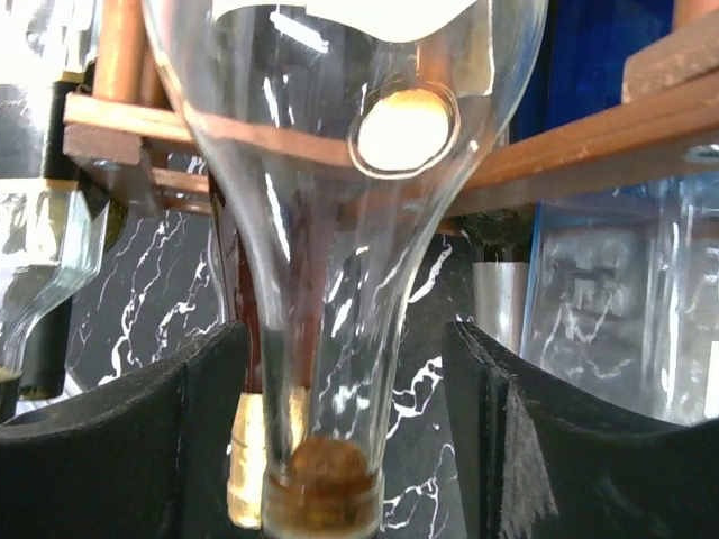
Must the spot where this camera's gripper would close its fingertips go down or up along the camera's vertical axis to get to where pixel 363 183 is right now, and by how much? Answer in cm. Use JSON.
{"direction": "up", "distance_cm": 4.0}

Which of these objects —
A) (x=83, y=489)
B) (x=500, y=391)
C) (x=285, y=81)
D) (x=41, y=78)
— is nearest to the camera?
(x=83, y=489)

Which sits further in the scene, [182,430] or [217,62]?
[217,62]

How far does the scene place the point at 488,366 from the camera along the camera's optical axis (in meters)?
0.101

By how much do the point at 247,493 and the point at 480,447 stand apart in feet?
0.498

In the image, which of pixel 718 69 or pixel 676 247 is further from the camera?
pixel 676 247

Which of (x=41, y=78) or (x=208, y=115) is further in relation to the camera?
(x=41, y=78)

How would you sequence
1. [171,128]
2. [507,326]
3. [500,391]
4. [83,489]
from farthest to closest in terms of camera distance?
1. [507,326]
2. [171,128]
3. [500,391]
4. [83,489]

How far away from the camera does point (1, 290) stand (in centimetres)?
18.2

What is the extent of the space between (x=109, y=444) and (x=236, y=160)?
73 millimetres

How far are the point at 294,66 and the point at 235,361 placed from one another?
0.079 meters

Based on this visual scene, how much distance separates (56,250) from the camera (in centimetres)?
18.0

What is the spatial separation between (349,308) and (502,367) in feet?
0.131

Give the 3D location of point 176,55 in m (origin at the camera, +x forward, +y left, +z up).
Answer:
(0.122, 0.046, 0.053)

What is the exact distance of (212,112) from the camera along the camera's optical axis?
0.394 feet

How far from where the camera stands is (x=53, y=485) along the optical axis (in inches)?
2.22

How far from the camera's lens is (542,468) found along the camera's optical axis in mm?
68

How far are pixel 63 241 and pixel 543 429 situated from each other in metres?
0.179

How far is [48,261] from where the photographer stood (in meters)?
0.180

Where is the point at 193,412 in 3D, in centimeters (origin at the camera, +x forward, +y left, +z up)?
(10.2, 3.5, -3.0)

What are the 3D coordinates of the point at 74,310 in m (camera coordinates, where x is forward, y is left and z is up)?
(0.519, 0.302, -0.044)

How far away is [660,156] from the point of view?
0.082m

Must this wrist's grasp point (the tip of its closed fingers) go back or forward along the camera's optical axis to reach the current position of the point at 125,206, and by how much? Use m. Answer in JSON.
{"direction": "forward", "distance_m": 0.081}

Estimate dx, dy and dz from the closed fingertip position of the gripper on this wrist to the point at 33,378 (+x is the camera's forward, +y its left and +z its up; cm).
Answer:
(9.5, 15.8, -3.6)

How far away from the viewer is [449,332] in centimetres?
13.5

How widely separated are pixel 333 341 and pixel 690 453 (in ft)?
0.283

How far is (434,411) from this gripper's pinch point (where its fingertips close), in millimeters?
199
